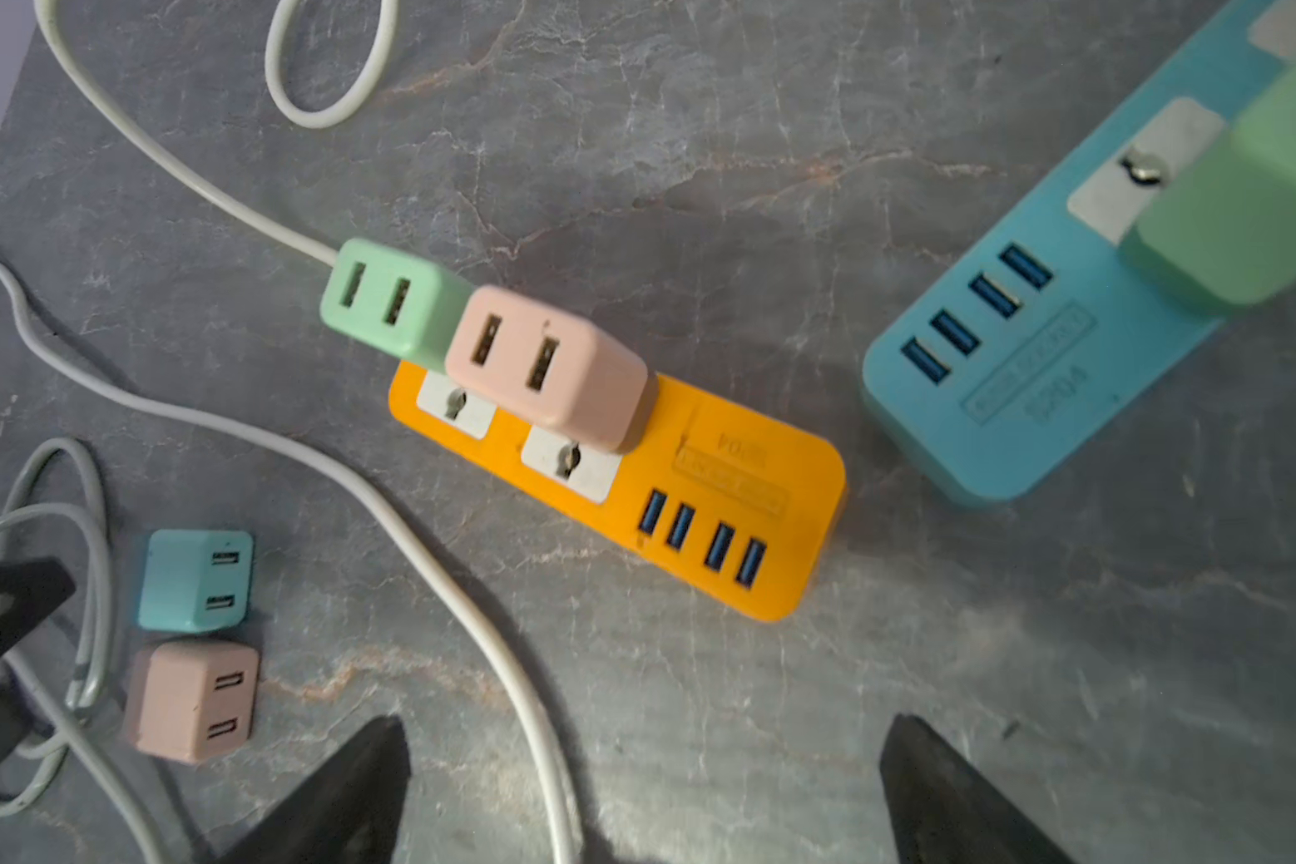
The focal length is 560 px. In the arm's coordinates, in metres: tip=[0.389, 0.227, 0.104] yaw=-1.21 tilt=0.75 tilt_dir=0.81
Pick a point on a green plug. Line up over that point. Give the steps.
Green plug: at (1279, 200)
Where the gripper would land: (743, 656)
Gap right in the picture ≈ 0.105 m
Gap up in the picture ≈ 0.082 m
Picture right, in the arm's axes = (cos(yaw), sin(yaw)) = (cos(-1.21), sin(-1.21)) = (0.353, -0.936)
Picture up, in the arm's axes = (-sin(yaw), cos(yaw)) = (0.936, 0.353)
Move = gap right · picture right + gap up · picture up = 0.105 · (0.353, -0.936) + 0.082 · (0.936, 0.353) = (0.114, -0.069) m
Target = tip + move = (0.389, 0.227) + (0.114, -0.069) = (0.503, 0.158) m
Length of the move = √(0.114² + (-0.069)²) = 0.133 m
Lined up already (within 0.02 m)? 0.133 ≥ 0.02, so no
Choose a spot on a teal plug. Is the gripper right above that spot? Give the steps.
Teal plug: at (198, 564)
Where the gripper would land: (743, 656)
Gap right in the picture ≈ -0.233 m
Gap up in the picture ≈ 0.026 m
Picture right, in the arm's axes = (cos(yaw), sin(yaw)) = (cos(-1.21), sin(-1.21)) = (0.353, -0.936)
Picture up, in the arm's axes = (-sin(yaw), cos(yaw)) = (0.936, 0.353)
Move = gap right · picture right + gap up · picture up = -0.233 · (0.353, -0.936) + 0.026 · (0.936, 0.353) = (-0.058, 0.227) m
Target = tip + move = (0.389, 0.227) + (-0.058, 0.227) = (0.331, 0.454) m
Length of the move = √((-0.058)² + 0.227²) = 0.234 m
Lined up (within 0.02 m)? 0.234 ≥ 0.02, so no
